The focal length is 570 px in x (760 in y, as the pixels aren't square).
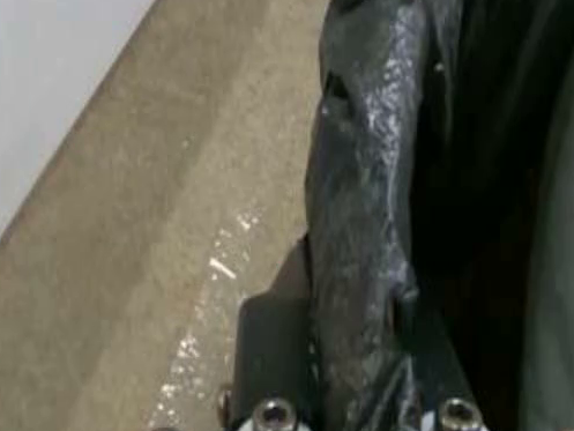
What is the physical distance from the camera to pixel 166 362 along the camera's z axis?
0.554m

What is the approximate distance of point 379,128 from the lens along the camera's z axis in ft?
0.358

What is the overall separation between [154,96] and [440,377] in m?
0.674

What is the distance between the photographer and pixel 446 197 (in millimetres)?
161

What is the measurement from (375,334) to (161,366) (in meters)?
0.484

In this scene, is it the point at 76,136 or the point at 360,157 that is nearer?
the point at 360,157

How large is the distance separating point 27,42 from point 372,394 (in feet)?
1.818

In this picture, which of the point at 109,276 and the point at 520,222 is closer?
the point at 520,222

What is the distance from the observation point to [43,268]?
59.0 cm

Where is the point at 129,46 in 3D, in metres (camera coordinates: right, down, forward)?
(-0.207, -0.165, 0.771)

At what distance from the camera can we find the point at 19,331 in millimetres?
552

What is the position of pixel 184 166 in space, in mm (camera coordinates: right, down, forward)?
(-121, -41, 681)

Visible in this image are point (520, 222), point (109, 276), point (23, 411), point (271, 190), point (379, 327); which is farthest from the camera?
point (271, 190)

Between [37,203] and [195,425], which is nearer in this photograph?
[195,425]

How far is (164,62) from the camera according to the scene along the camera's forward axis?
2.502 feet

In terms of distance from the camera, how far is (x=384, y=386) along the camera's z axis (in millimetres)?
93

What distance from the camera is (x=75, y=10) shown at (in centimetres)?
62.3

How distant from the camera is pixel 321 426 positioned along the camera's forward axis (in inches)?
3.79

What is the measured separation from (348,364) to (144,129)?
2.095ft

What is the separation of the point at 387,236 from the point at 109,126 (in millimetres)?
644

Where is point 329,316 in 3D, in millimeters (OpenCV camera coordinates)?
(8, 14, 102)

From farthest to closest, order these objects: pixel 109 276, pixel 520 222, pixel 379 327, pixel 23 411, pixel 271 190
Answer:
pixel 271 190 → pixel 109 276 → pixel 23 411 → pixel 520 222 → pixel 379 327

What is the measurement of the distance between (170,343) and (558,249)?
0.459 metres
